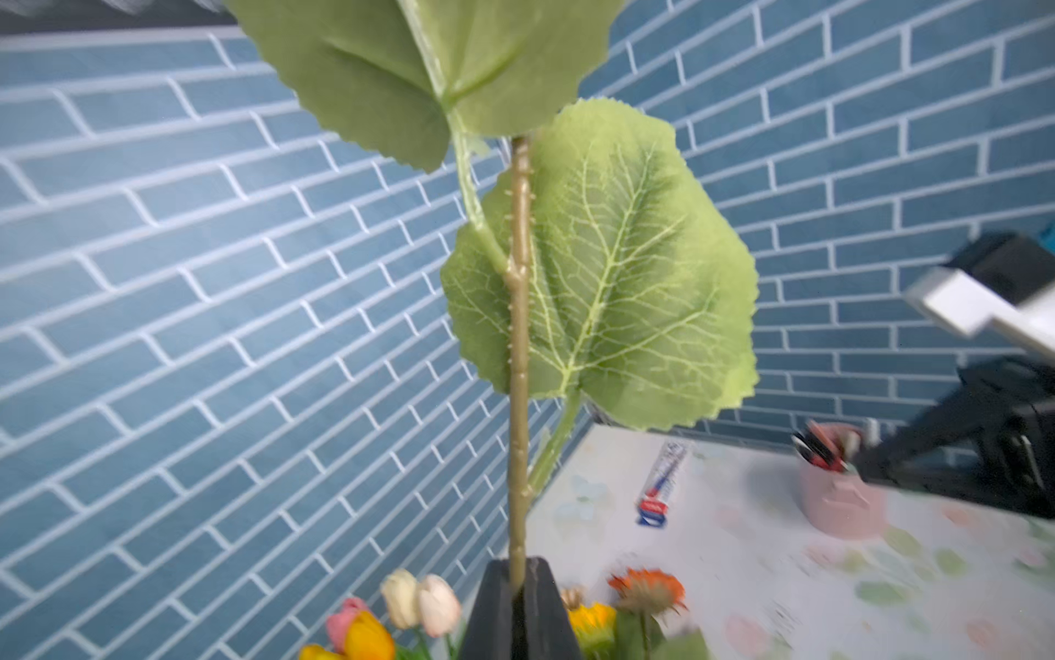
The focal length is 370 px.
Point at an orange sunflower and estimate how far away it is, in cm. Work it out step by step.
Position in the image: (650, 589)
Opposite edges: (617, 591), (684, 593)
Span in the image = sqrt((684 - 617)^2 + (593 - 591)^2) = 67 px
Actual span: about 8.5 cm
Depth = focal length * actual span / span in the image = 370 * 8.5 / 67 = 46.9 cm
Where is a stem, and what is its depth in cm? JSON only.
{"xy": [518, 505], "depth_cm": 8.9}
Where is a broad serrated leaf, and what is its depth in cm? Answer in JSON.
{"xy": [643, 271], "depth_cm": 8.4}
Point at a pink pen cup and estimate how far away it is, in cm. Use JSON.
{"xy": [844, 505], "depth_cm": 48.7}
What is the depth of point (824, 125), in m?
0.47
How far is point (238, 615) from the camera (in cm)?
45.7
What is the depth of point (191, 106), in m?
0.41
